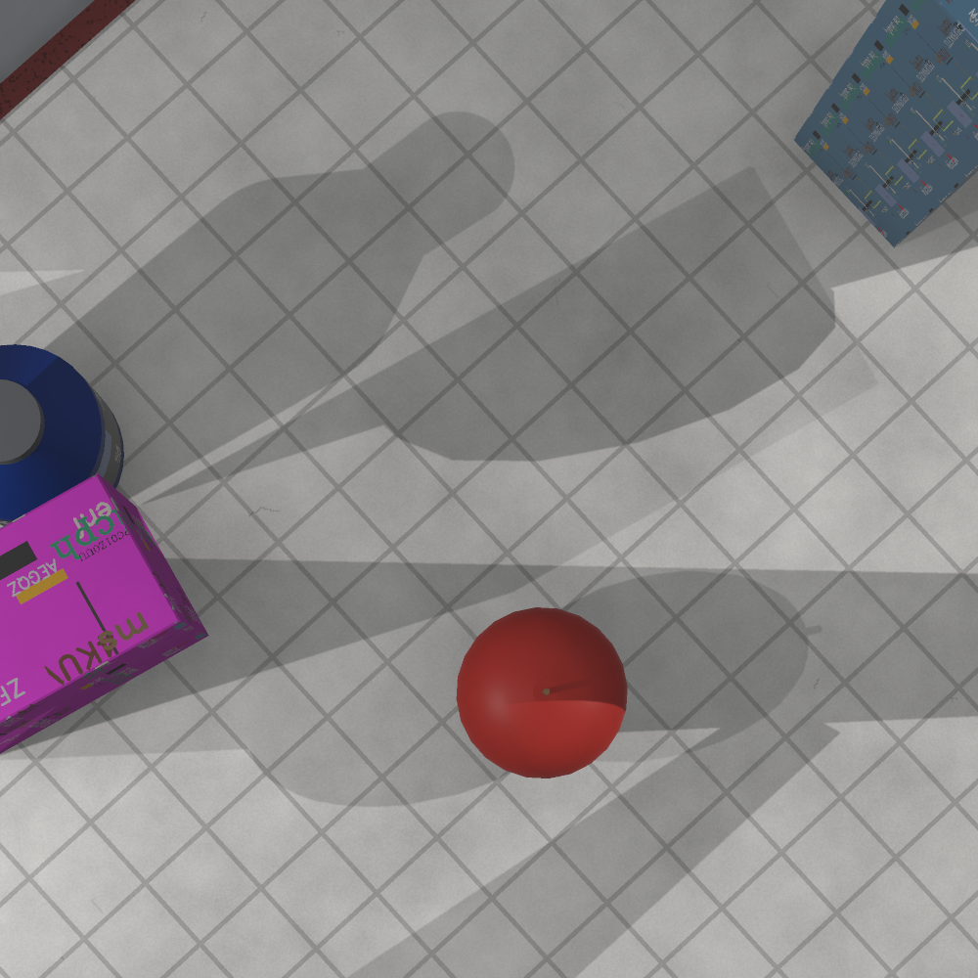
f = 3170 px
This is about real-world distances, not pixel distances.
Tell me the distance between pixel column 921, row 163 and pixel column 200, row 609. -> 34cm
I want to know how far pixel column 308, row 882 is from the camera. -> 128cm
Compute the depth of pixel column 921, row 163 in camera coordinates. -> 118cm
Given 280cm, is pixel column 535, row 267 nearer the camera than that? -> yes
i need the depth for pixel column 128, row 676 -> 125cm
